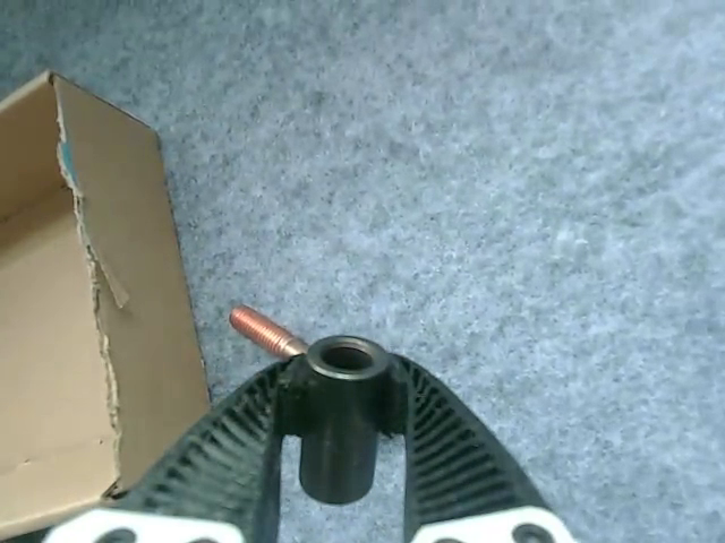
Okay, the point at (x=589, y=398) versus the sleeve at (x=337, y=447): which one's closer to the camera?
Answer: The sleeve at (x=337, y=447).
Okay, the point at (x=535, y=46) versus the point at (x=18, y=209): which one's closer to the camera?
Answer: The point at (x=535, y=46).
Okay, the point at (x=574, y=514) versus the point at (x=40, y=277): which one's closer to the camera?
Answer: The point at (x=574, y=514).
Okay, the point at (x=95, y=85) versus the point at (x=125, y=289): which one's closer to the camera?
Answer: The point at (x=125, y=289).
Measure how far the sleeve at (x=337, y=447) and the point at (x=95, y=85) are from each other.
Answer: 232 mm.
